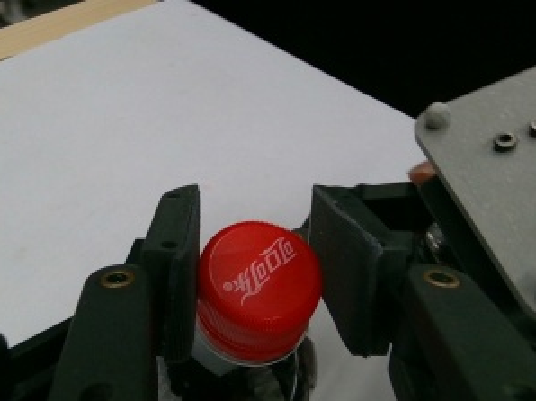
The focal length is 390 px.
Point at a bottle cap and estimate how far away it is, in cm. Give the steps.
Pixel: (259, 286)
Edge pixels: (256, 366), (262, 222)
Size in the image = √((262 − 256)² + (366 − 222)²) = 144 px
Actual size ≈ 3.6 cm
Distance = focal length × actual size / size in the image = 390 × 3.6 / 144 = 9.8 cm
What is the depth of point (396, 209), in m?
0.15
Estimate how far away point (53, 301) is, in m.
0.26
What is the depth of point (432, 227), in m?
0.14
